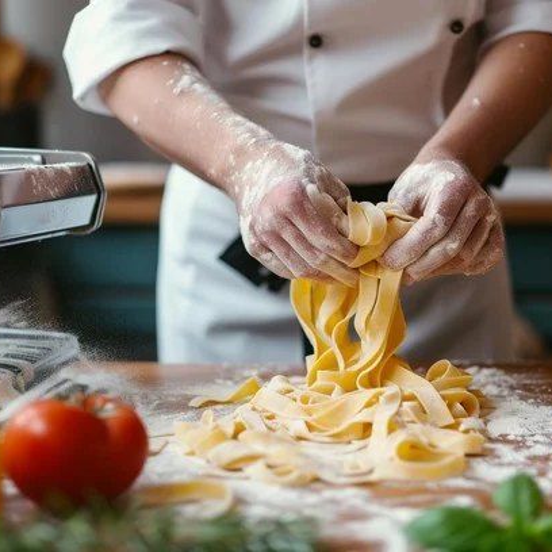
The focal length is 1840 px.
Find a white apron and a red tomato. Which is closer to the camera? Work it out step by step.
White apron: at (271, 318), depth ≈ 165.5 cm
Red tomato: at (75, 449), depth ≈ 113.1 cm
Compare the depths: 113.1 < 165.5
Closer: red tomato
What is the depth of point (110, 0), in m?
1.529
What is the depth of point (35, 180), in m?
1.284
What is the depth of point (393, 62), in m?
1.602
